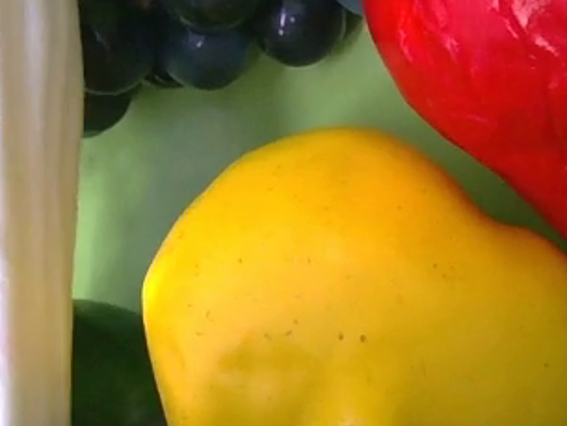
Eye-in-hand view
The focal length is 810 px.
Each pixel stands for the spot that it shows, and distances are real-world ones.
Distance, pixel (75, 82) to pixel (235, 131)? 2.0 inches.
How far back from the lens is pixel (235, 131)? 6.8 inches.
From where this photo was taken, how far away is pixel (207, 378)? 3.9 inches.
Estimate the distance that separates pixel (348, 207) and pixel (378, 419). 1.0 inches.
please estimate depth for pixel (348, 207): 3.9 inches.
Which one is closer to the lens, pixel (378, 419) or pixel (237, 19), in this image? Pixel (378, 419).
